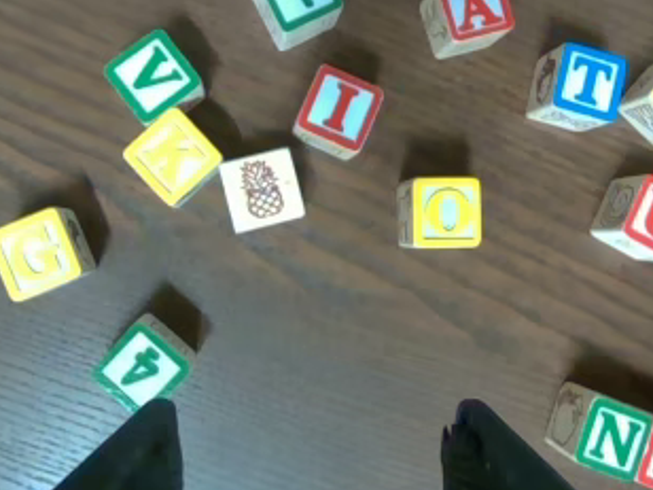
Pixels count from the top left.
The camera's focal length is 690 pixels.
1. Depth to the point at column 594, row 327, please. Answer in m.
Looks like 0.335 m.
2. Depth to the point at column 630, row 406, please. Answer in m.
Looks like 0.337 m.
3. Depth to the point at column 603, row 321, please. Answer in m.
Looks like 0.335 m.
4. Depth to the point at column 289, row 338, please. Answer in m.
Looks like 0.317 m.
5. Depth to the point at column 20, row 370, please. Answer in m.
Looks like 0.303 m.
6. Depth to the point at column 15, row 355, please. Answer in m.
Looks like 0.303 m.
7. So how far away from us is the point at column 575, row 20 in this picture, in m?
Looks like 0.332 m.
